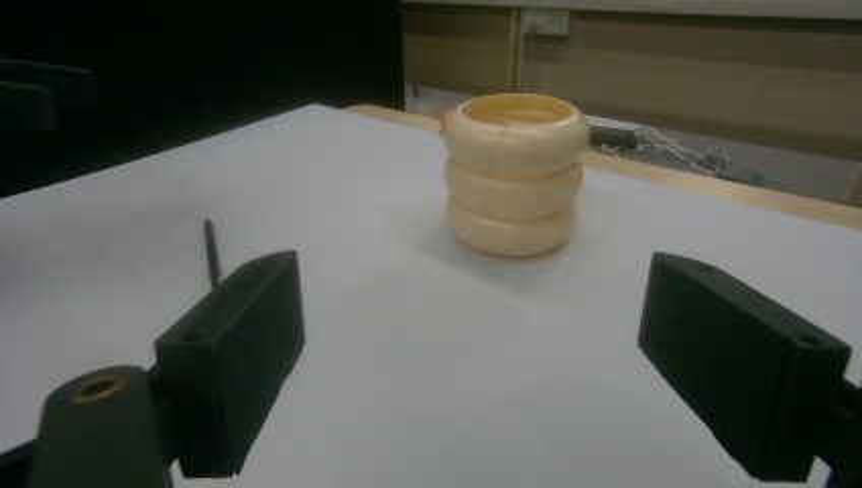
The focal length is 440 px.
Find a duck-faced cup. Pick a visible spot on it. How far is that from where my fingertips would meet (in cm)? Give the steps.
Where the fingertips would meet: at (465, 269), depth ~ 11.2 cm
Duck-faced cup: at (515, 173), depth ~ 29.2 cm
Ahead = object depth - fingertip depth = 29.2 - 11.2 = 18.0 cm
Right of the fingertips ~ 4.7 cm
Down from the fingertips ~ -5.3 cm
Distance = sqrt(ahead**2 + right**2 + down**2) = sqrt(18.0**2 + 4.7**2 + (-5.3)**2) = 19.3 cm
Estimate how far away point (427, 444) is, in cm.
21.2
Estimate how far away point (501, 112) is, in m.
0.355
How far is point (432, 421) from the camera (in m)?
0.222
